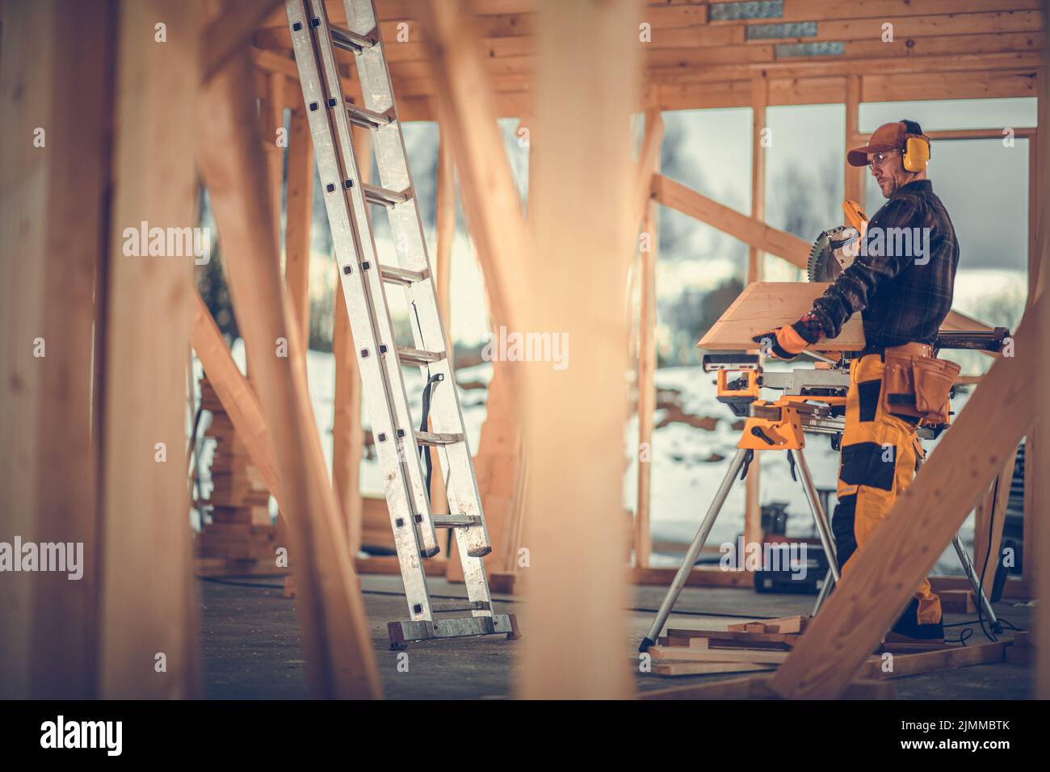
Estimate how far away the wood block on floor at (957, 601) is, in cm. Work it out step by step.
Edge pixels: (940, 601), (975, 601)
Physical size ≈ 20.6 cm
Size in pixels = 975 - 940 = 35 px
Focal length ≈ 1220 px
Depth = focal length * physical size / size in pixels = 1220 * 20.6 / 35 = 718.1 cm
